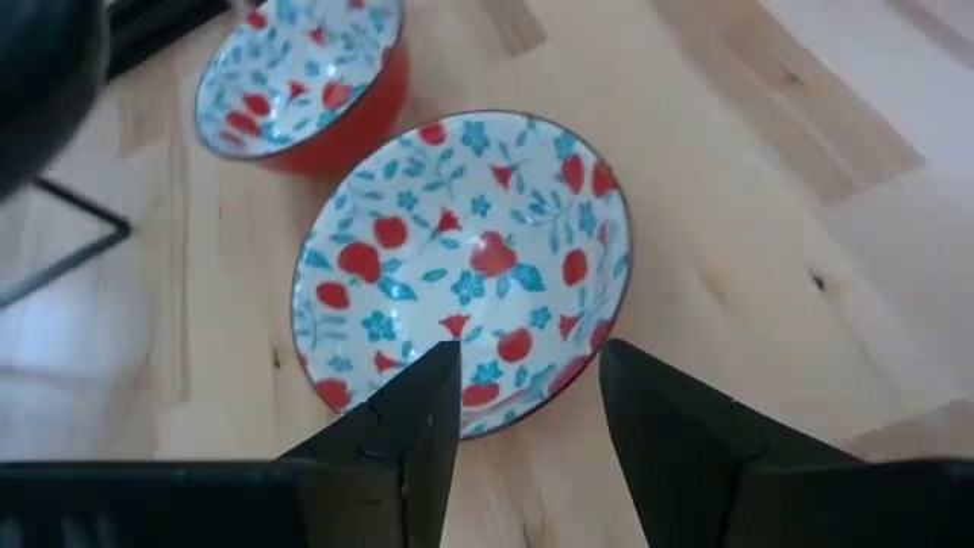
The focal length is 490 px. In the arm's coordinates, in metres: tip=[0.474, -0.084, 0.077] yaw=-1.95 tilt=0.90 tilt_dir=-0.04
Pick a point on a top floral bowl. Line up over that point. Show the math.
Top floral bowl: at (467, 242)
Spot straight below the gripper: (568, 394)
Error right in the picture: about -0.048 m
Error up in the picture: about 0.079 m
Picture right, in the arm's axes = (cos(yaw), sin(yaw)) = (cos(-1.95), sin(-1.95)) = (-0.370, -0.929)
Picture up, in the arm's axes = (-sin(yaw), cos(yaw)) = (0.929, -0.370)
Move = error right * picture right + error up * picture up = -0.048 * (-0.370, -0.929) + 0.079 * (0.929, -0.370) = (0.091, 0.015) m
Target = tip + move = (0.474, -0.084) + (0.091, 0.015) = (0.565, -0.069) m
Length of the move = sqrt(0.091^2 + 0.015^2) = 0.092 m
Lined up to begin with (within 0.02 m)? 0.092 >= 0.02, so no
